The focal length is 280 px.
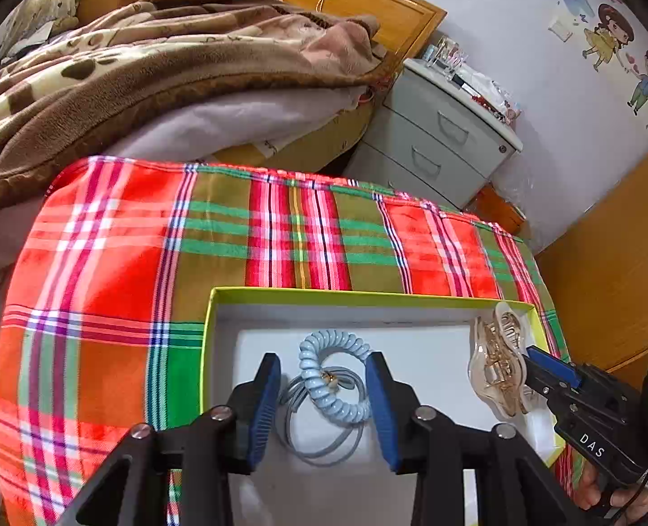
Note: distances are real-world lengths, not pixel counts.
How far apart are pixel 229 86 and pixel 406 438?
40.2 centimetres

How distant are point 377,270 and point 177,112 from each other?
0.294m

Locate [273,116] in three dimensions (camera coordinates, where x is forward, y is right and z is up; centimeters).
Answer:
(37.4, -7.5, 22.4)

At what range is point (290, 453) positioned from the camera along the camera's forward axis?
0.110 meters

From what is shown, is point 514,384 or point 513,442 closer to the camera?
point 513,442

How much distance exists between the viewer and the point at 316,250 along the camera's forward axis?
184 mm

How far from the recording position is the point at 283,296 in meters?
0.129

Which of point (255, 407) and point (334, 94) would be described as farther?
point (334, 94)

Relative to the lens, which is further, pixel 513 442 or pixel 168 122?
pixel 168 122

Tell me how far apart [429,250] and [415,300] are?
0.279 feet

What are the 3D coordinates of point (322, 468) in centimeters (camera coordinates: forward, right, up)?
(11.1, 0.0, -10.2)

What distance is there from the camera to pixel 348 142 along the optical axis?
2.461ft

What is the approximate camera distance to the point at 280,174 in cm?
21.6

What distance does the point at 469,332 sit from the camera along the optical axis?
19.8cm

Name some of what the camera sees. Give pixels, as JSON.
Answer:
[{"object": "light blue spiral hair tie", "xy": [332, 375]}, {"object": "brown blanket", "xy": [144, 69]}]

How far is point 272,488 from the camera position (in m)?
0.097

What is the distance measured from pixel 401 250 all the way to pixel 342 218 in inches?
2.06

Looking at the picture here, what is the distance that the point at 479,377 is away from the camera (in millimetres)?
170
